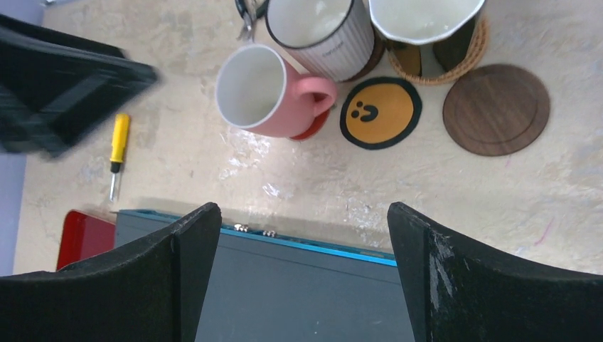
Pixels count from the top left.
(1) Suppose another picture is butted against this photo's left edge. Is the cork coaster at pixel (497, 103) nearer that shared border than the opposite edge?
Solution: No.
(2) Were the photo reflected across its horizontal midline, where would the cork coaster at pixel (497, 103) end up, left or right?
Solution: Right.
